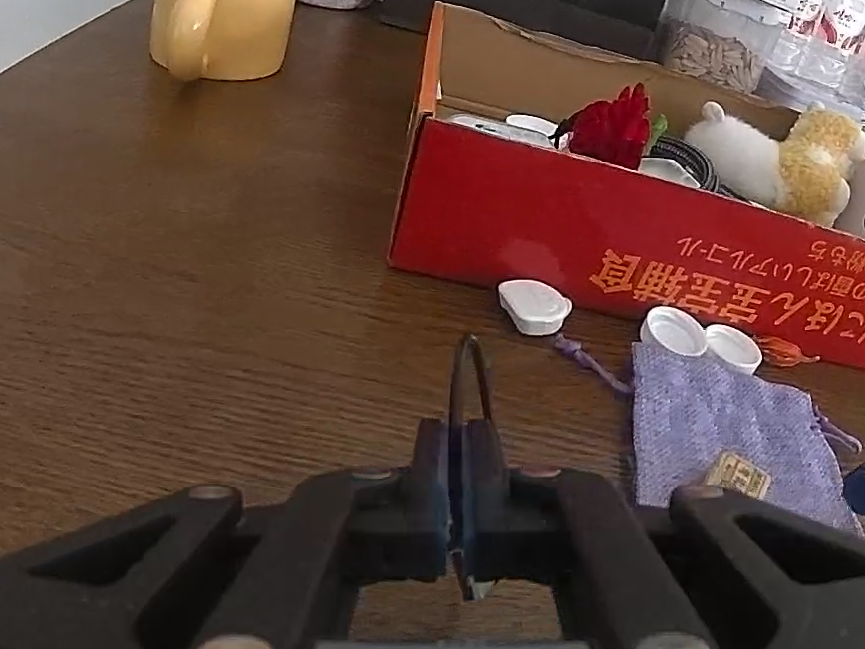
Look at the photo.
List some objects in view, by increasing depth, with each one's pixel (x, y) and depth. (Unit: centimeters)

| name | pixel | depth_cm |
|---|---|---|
| purple drawstring pouch | [691, 416] | 27.1 |
| red rose | [616, 131] | 35.7 |

